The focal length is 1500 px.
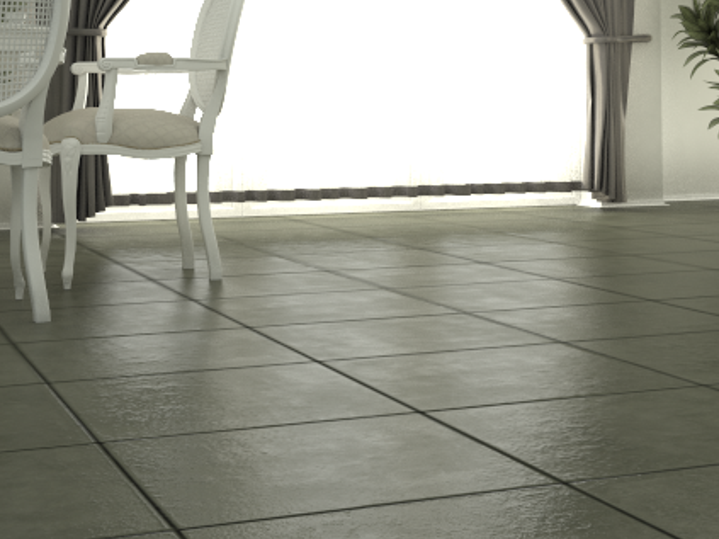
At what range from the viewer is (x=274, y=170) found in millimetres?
7734

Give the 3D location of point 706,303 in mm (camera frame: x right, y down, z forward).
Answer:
(991, 101, 4296)

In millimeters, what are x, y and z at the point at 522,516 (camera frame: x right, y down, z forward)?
(227, 337, 2138)

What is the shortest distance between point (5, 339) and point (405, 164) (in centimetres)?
429

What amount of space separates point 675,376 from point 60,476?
1.34 m

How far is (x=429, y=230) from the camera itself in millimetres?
6978

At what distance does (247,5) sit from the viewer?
297 inches

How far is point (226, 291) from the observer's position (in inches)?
188

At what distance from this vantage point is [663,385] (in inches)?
121

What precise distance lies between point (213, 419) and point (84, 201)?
449cm

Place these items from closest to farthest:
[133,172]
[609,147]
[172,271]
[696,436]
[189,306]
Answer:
[696,436] < [189,306] < [172,271] < [133,172] < [609,147]

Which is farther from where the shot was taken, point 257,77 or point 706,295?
point 257,77

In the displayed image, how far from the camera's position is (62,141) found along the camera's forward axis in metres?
4.83

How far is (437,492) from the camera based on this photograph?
228 cm

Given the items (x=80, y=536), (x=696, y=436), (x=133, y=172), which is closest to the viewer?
(x=80, y=536)

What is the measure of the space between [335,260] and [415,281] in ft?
2.45

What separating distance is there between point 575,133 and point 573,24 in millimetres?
612

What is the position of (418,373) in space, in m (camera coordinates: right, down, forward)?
(0.13, 0.22, 3.27)

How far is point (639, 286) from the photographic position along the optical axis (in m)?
4.72

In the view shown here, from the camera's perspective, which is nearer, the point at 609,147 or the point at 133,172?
the point at 133,172

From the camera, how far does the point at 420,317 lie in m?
4.12

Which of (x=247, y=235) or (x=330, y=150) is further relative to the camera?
(x=330, y=150)

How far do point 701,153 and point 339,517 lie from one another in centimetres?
717
